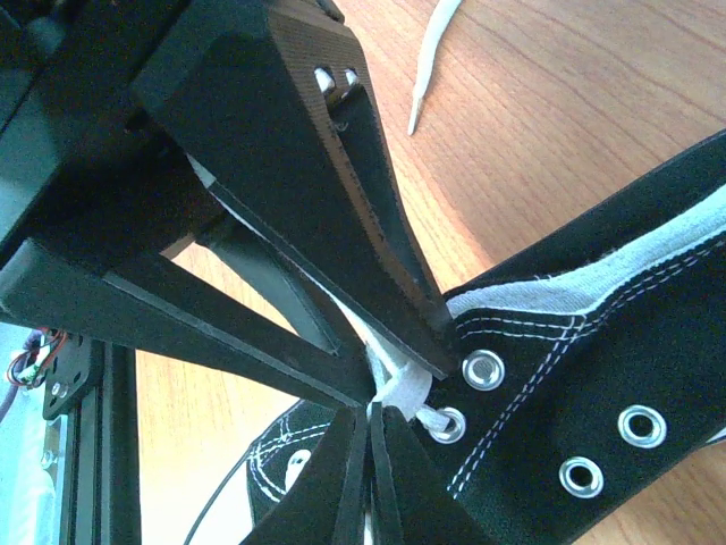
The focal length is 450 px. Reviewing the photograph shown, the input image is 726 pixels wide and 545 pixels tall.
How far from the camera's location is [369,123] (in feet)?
0.334

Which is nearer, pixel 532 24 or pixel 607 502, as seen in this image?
pixel 607 502

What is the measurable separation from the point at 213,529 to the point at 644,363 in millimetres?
148

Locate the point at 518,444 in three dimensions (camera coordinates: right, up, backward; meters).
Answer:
(0.038, -0.042, -0.108)

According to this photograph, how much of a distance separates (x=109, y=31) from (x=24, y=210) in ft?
0.101

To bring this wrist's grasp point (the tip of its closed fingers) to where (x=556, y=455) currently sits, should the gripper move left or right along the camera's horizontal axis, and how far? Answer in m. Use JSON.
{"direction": "right", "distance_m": 0.044}

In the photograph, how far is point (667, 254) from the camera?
3.95 inches

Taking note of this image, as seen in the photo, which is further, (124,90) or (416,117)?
(416,117)

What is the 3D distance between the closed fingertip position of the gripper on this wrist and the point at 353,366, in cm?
2.0

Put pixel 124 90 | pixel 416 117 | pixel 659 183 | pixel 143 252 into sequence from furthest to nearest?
pixel 416 117, pixel 659 183, pixel 143 252, pixel 124 90

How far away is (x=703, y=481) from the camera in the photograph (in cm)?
11.3

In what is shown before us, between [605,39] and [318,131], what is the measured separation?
0.167 m

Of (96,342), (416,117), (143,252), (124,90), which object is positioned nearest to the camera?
(124,90)

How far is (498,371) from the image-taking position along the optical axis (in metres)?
0.107

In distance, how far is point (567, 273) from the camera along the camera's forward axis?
0.112 m

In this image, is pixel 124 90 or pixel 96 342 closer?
pixel 124 90

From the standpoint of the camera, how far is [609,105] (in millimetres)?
163

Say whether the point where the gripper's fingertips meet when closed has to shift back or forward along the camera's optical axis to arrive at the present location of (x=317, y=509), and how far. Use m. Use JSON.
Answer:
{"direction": "back", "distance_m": 0.038}

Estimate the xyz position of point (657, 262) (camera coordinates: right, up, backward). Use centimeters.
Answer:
(6.8, 0.2, -10.1)

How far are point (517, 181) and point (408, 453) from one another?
134 mm

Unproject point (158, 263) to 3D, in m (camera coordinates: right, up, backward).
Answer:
(-0.039, 0.001, -0.084)

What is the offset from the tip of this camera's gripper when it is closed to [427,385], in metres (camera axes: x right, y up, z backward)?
(0.014, 0.007, -0.011)

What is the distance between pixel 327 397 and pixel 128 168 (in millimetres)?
62

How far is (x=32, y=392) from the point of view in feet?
1.256

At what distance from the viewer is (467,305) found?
11.3 cm

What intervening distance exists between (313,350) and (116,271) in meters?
0.045

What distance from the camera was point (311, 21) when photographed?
0.075 meters
